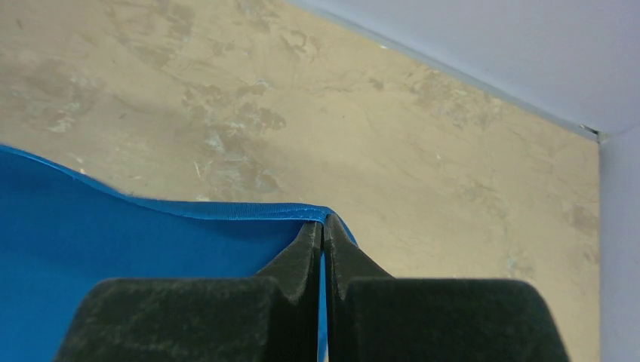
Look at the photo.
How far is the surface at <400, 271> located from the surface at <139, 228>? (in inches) 11.6 inches
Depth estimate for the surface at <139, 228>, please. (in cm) 32.9 centimeters
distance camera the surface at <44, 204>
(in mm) 321 millimeters
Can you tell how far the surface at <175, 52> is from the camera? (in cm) 40.4 centimeters
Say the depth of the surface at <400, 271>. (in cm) 40.0 centimeters
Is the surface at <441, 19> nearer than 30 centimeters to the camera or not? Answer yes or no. no
